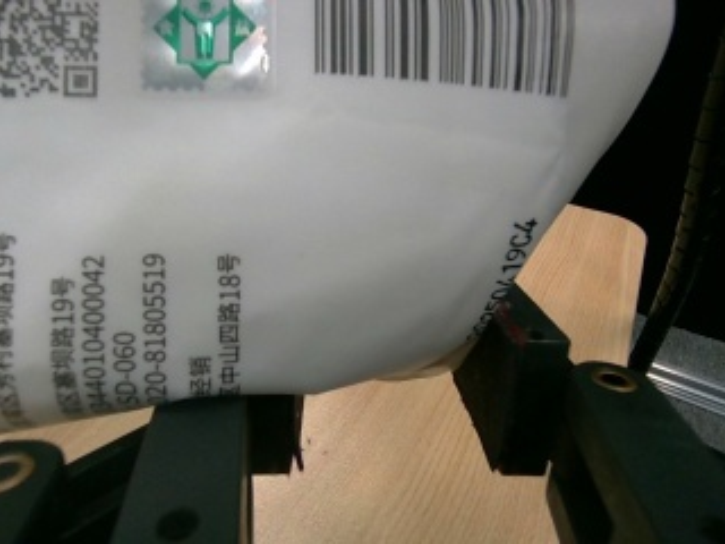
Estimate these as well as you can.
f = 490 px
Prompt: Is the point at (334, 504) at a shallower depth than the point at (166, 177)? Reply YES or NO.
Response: NO

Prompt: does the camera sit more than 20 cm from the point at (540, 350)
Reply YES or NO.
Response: NO

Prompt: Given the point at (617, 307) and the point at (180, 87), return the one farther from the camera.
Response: Between the point at (180, 87) and the point at (617, 307), the one that lies farther from the camera is the point at (617, 307).

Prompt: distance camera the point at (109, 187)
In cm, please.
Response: The point at (109, 187) has a depth from the camera of 4.5 cm.

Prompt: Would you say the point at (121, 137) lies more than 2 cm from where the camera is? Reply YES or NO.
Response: YES

